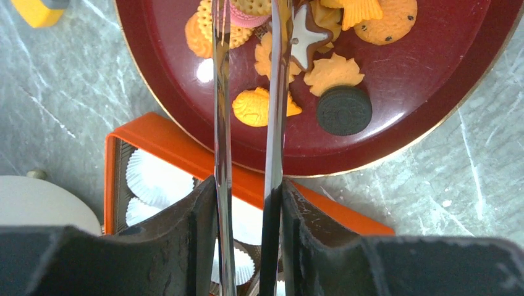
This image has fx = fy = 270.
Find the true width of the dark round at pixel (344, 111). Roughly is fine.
Roughly 4 centimetres.
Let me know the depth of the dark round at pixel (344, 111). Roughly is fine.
Roughly 22 centimetres.
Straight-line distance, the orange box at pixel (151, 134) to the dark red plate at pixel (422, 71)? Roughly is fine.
Roughly 25 centimetres.
